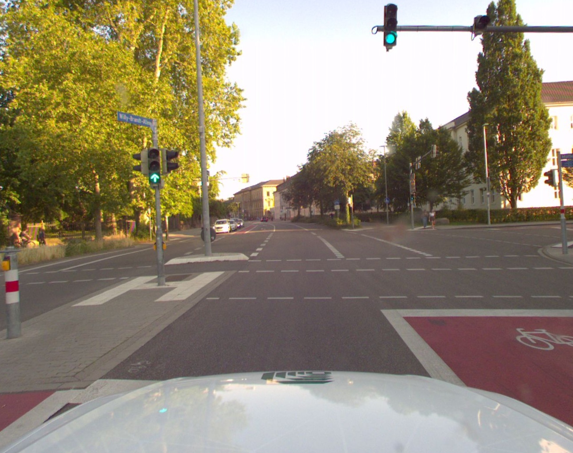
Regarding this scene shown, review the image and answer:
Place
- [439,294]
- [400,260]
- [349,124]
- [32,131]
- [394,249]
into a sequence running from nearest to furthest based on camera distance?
[439,294]
[400,260]
[394,249]
[32,131]
[349,124]

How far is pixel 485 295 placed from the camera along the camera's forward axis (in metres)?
7.88

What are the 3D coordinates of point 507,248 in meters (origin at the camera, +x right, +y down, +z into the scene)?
(9.12, 0.89, 17.56)

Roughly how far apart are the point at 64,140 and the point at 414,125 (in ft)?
137

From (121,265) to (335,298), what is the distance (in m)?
11.4

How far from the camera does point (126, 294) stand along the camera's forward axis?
365 inches

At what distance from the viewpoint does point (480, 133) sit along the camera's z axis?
134 ft

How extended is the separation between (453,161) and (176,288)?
132 ft

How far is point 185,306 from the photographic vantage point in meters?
7.54

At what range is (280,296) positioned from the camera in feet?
26.8

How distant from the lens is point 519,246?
1869 cm

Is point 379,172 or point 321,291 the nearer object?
point 321,291

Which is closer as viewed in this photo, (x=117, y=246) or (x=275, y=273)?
(x=275, y=273)

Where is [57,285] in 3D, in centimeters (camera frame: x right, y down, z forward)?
(-619, 156, 1173)

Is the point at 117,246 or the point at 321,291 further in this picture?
the point at 117,246

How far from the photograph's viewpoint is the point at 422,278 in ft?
33.3

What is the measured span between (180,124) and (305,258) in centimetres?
2521

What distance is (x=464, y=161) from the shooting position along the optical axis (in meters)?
43.6

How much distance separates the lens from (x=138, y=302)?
819 centimetres

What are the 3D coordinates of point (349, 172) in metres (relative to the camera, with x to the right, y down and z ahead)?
(6.50, -5.51, 43.23)

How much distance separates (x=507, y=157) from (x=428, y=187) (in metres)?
8.04

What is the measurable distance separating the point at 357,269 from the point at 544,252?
339 inches

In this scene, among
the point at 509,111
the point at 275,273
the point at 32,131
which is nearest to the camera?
the point at 275,273
